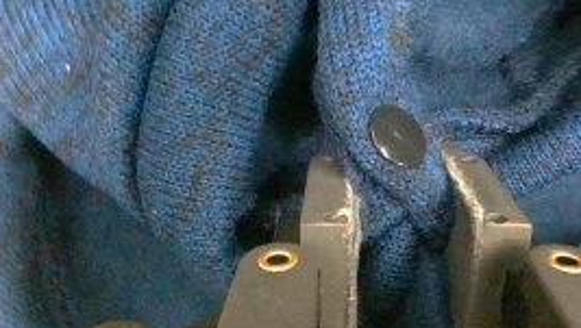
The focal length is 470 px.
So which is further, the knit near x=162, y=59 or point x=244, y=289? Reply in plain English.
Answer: The knit near x=162, y=59, by depth.
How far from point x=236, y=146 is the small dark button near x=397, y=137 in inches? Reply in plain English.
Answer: My estimate is 1.2 inches.
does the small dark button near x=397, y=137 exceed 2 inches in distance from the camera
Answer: yes
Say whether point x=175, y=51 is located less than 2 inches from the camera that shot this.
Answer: no
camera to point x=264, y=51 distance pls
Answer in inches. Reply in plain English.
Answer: Roughly 3.5 inches.
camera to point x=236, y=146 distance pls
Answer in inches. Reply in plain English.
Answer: It's 3.5 inches away.
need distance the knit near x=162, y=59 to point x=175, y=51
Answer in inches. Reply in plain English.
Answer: It's about 0.1 inches.
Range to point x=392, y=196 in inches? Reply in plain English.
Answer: 3.4 inches, roughly.
